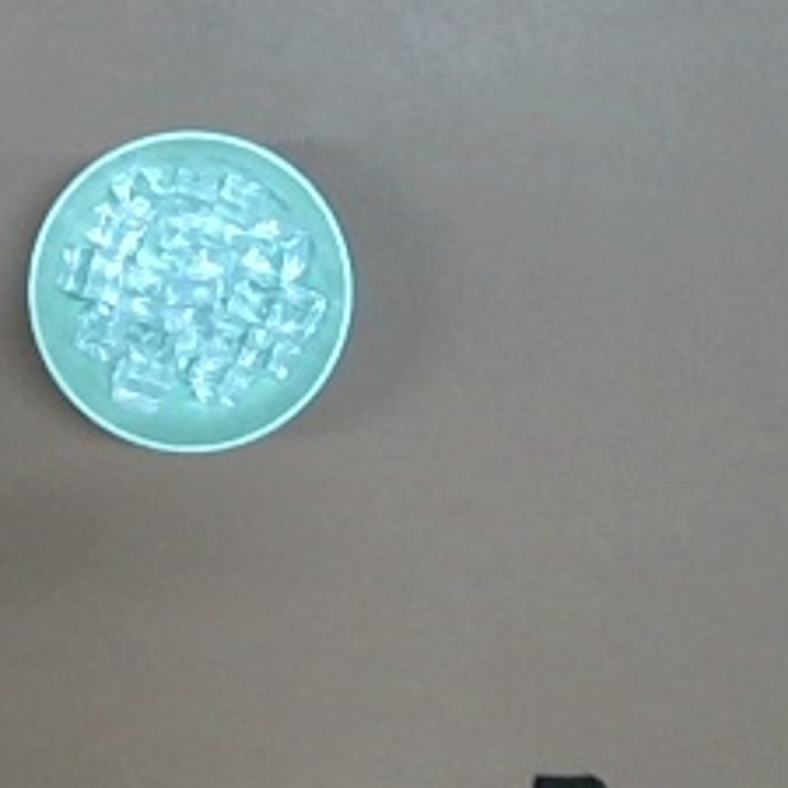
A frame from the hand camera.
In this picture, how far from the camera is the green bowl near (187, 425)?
59.1 cm.

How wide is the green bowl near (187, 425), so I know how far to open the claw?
13.6 cm.

